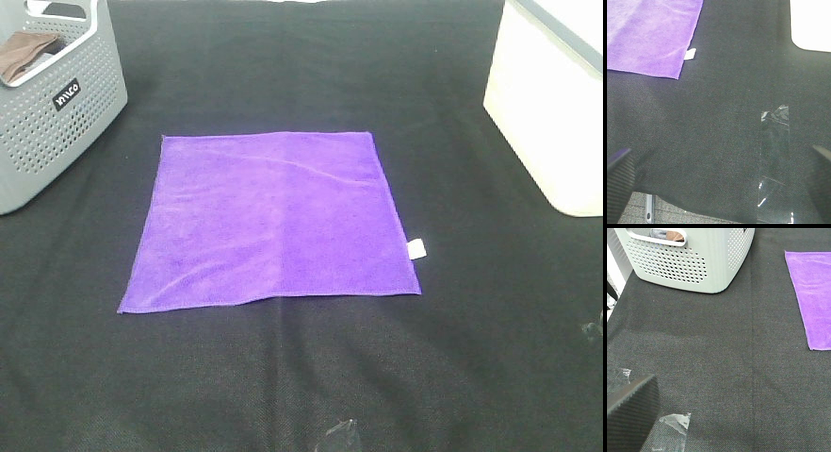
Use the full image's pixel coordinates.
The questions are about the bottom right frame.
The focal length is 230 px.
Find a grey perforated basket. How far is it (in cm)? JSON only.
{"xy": [687, 256], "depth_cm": 45.5}
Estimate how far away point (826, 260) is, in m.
0.630
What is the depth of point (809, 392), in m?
0.388
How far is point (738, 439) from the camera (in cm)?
34.0
